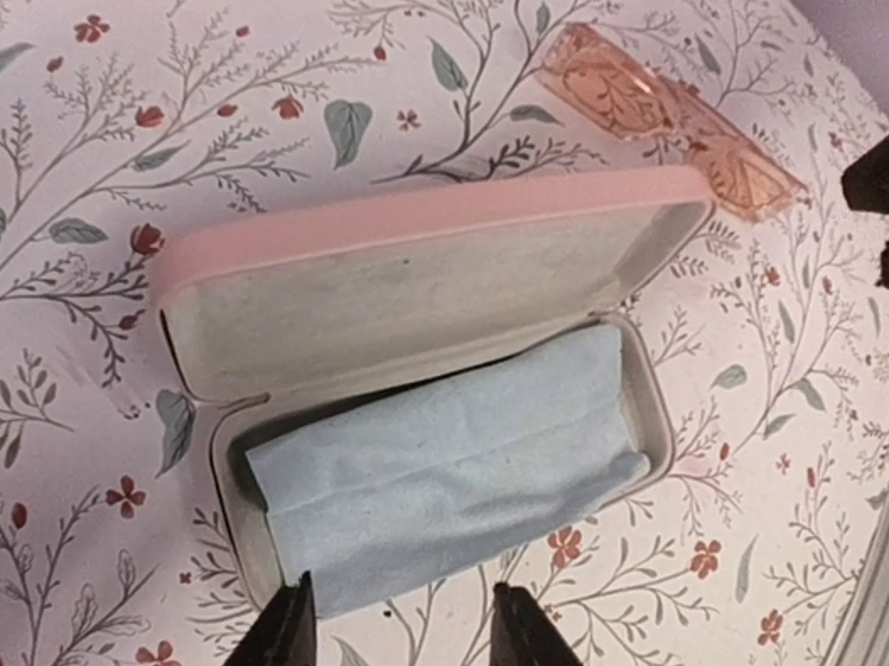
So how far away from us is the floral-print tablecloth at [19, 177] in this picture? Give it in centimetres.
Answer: approx. 18.0 cm
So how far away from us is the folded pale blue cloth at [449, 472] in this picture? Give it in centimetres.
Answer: approx. 18.7 cm
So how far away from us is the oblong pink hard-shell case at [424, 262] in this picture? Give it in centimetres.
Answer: approx. 13.8 cm
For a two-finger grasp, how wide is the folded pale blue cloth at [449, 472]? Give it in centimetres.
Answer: approx. 6.0 cm
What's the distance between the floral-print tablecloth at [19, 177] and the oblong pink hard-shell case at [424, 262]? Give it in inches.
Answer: approx. 6.3 in
